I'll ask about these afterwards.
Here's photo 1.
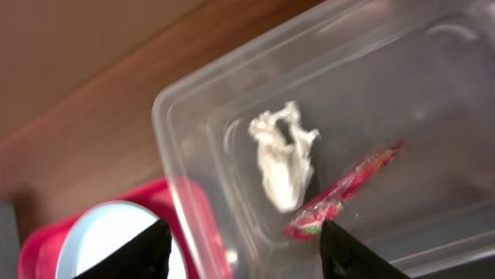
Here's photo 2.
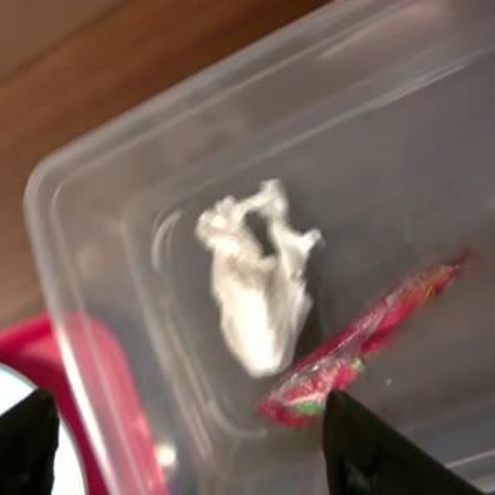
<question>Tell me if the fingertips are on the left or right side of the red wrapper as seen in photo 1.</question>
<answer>left</answer>
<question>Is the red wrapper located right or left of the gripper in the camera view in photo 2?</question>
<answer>right</answer>
